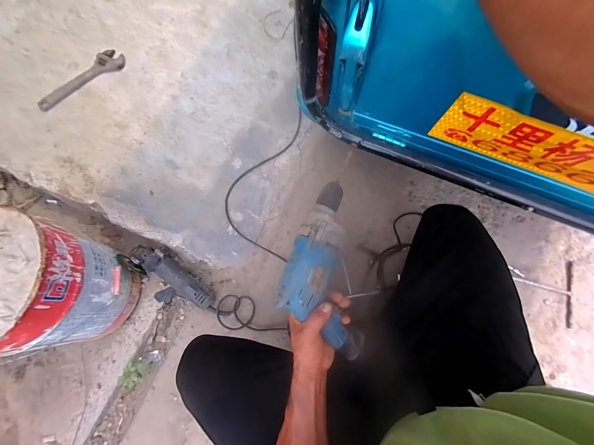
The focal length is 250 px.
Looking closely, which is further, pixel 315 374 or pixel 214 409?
pixel 214 409

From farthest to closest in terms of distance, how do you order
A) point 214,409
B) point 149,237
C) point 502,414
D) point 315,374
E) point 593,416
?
point 149,237
point 214,409
point 315,374
point 502,414
point 593,416

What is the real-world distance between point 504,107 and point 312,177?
0.569 meters

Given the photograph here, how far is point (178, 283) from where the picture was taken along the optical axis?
29.23 inches

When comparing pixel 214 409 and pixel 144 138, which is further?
pixel 144 138

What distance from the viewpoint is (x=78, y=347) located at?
771 mm

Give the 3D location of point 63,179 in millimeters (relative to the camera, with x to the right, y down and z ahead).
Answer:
(-721, -131, 770)

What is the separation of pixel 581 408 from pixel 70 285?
2.594 ft

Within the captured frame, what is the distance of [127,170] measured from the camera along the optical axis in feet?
2.586

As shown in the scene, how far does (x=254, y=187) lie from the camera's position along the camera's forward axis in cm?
83.7

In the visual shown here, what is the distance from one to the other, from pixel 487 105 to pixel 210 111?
786 millimetres

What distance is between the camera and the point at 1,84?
760mm

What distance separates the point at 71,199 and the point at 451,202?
120.7cm

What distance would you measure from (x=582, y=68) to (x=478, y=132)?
0.216 meters

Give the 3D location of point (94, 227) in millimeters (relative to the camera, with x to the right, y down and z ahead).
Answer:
(-689, 16, 848)

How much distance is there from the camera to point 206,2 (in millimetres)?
916

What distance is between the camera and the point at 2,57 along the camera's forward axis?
0.777 metres

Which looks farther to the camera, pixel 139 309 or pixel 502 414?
pixel 139 309

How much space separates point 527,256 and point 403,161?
0.647 meters

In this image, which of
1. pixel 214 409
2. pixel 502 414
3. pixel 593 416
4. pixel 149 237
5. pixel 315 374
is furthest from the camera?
pixel 149 237

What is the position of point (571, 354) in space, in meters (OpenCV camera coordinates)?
(0.778, 0.375, 0.707)

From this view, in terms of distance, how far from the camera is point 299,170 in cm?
88.1

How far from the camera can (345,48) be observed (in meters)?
0.306
